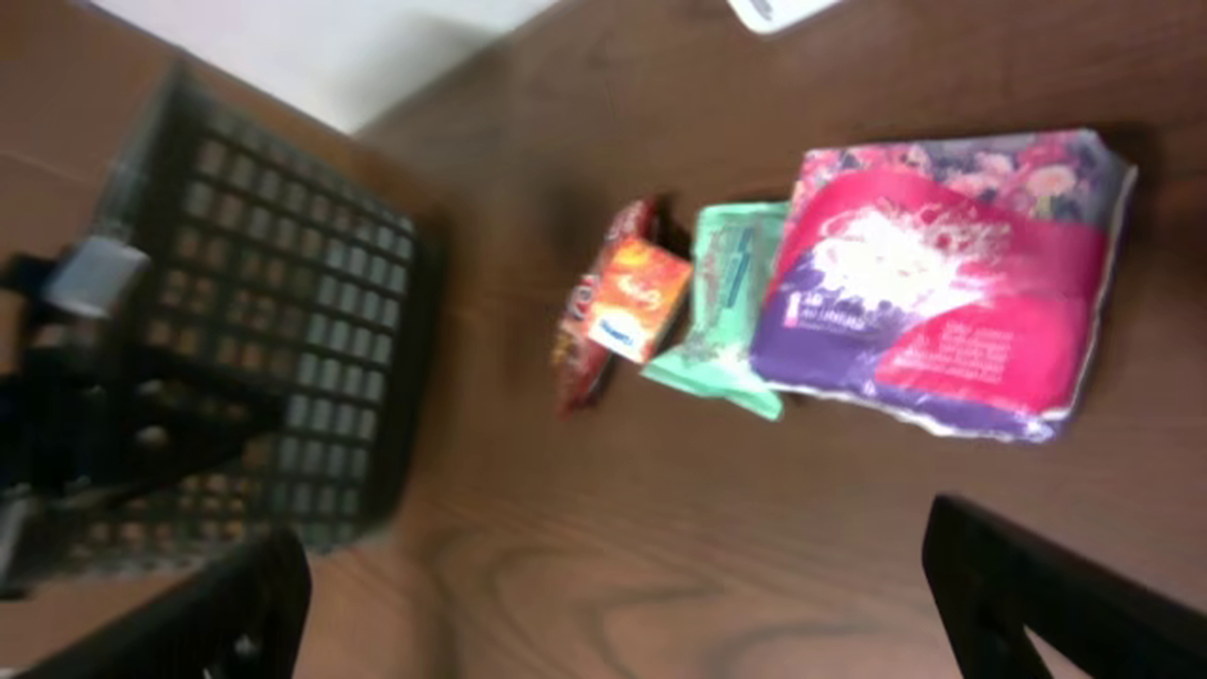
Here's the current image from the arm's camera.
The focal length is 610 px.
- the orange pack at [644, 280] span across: 5 centimeters
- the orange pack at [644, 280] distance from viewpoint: 39 centimeters
